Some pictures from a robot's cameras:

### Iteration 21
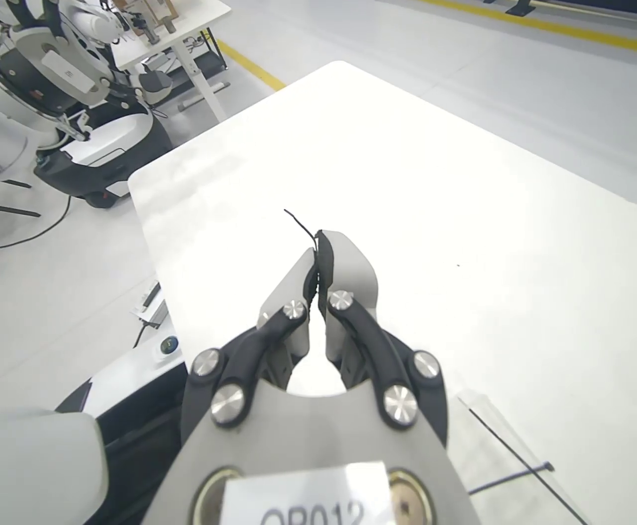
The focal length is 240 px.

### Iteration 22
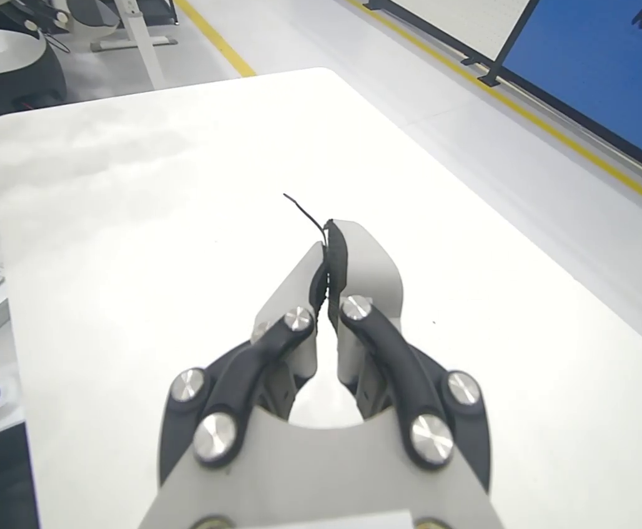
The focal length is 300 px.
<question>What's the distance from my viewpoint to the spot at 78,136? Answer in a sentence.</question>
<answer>From where the picture was taken, the spot at 78,136 is about 15.7 inches away.</answer>
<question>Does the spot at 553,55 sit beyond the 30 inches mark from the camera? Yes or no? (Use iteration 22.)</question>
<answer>Yes</answer>
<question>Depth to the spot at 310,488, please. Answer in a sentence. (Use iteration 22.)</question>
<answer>Along the camera's viewing axis, the spot at 310,488 is 2.2 inches out.</answer>
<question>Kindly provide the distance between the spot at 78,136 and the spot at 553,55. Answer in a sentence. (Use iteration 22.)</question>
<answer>Measured in 3D, the distance from the spot at 78,136 to the spot at 553,55 is 94.8 inches.</answer>
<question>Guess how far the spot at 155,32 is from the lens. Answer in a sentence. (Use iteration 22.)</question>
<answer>From the lens, the spot at 155,32 is about 69.1 inches away.</answer>
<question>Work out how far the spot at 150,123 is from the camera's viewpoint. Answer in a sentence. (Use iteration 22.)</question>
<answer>The range from the camera to the spot at 150,123 is 16.9 inches.</answer>
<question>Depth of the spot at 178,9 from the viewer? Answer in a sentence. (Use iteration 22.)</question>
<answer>The range from the camera to the spot at 178,9 is 76.4 inches.</answer>
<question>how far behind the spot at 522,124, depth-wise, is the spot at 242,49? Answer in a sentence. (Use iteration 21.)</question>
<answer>The distance from the camera to the spot at 242,49 minus the distance to the spot at 522,124 comes out to 34.3 inches.</answer>
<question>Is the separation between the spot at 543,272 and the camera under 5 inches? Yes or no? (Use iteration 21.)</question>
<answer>No</answer>
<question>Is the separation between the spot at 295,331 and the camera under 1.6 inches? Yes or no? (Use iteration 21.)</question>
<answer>No</answer>
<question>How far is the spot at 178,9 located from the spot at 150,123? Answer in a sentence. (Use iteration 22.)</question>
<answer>The distance of the spot at 178,9 from the spot at 150,123 is about 93.0 inches.</answer>
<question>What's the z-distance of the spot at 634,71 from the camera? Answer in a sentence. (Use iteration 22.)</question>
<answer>The z-distance from the camera to the spot at 634,71 is 52.9 inches.</answer>
